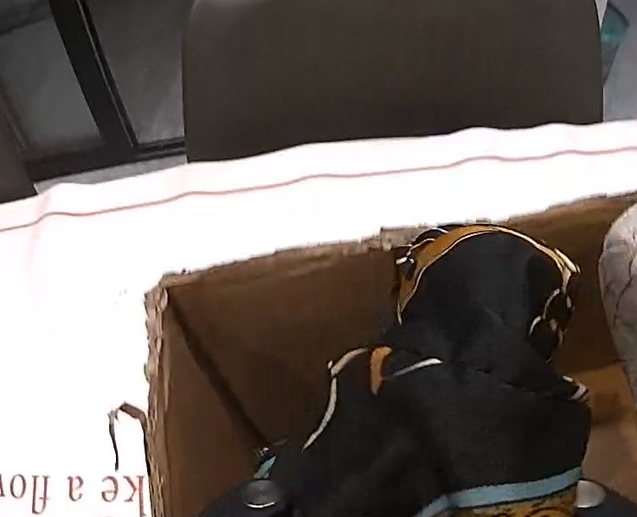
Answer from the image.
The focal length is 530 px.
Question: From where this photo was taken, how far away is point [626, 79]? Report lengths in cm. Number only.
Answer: 162.4

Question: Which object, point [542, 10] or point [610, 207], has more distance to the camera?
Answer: point [542, 10]

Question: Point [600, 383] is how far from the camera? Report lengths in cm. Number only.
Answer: 26.4

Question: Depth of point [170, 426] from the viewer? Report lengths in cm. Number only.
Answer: 14.4

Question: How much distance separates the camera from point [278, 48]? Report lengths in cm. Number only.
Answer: 42.4

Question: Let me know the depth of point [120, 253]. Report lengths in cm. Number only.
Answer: 38.3

